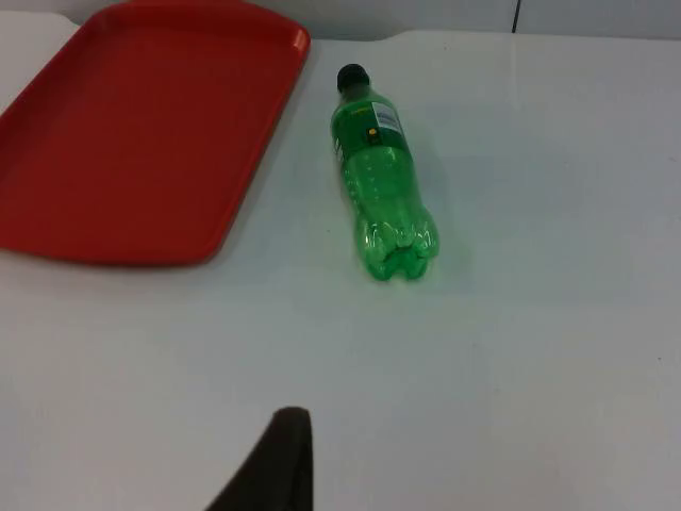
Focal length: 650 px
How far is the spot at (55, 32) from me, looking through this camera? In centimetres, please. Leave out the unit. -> 73.1
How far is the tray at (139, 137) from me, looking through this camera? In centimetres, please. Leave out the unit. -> 60.9
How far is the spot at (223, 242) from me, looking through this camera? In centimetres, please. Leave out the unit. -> 52.7
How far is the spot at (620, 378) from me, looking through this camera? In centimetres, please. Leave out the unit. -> 43.7
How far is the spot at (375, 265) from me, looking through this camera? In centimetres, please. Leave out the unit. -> 47.8
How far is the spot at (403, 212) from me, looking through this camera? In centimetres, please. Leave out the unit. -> 47.7
